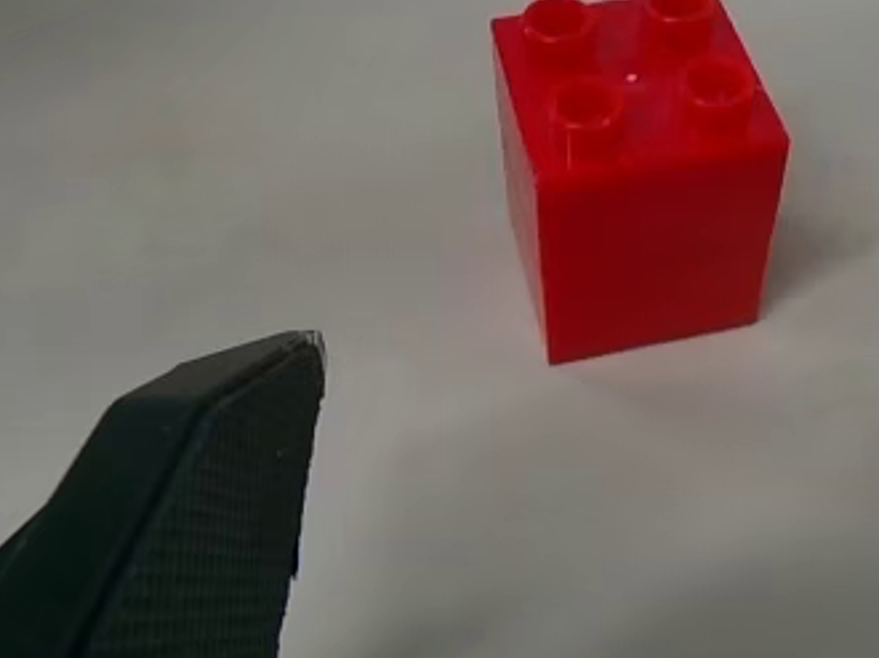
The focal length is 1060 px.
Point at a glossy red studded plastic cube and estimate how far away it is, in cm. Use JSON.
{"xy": [640, 169], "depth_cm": 11.9}
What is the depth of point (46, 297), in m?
0.152
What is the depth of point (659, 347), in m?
0.146
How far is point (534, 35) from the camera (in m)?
0.128
